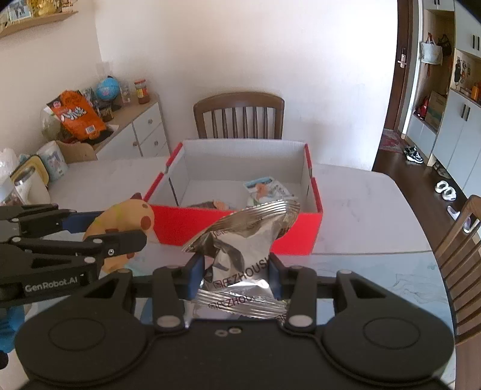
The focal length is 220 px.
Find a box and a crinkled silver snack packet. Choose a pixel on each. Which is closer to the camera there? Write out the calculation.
Box: at (204, 169), depth ~ 52.0 cm
Crinkled silver snack packet: at (239, 241), depth ~ 13.0 cm
Compare the depths: 13.0 < 52.0
Closer: crinkled silver snack packet
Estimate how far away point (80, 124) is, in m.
0.643
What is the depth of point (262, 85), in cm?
101.2
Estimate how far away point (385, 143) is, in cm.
214.1
